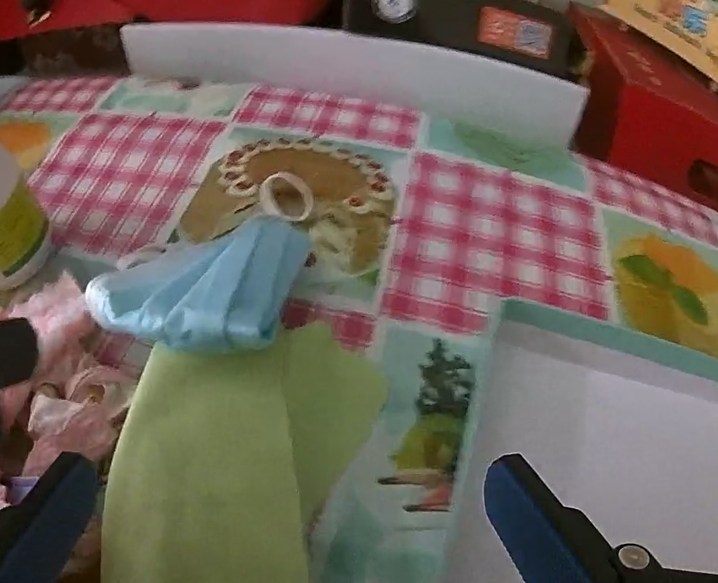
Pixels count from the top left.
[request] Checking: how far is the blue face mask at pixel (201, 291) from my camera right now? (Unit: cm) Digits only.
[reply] 15.8
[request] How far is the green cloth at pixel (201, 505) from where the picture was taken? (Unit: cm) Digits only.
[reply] 13.4
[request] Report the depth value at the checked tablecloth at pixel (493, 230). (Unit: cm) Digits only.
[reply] 25.6
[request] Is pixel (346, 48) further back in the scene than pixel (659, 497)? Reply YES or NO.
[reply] YES
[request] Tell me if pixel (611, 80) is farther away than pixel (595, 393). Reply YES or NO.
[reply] YES
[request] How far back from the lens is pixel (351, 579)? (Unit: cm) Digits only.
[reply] 14.9
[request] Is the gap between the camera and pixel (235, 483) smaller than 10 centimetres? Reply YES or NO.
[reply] NO
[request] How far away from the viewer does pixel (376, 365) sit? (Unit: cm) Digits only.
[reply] 20.3
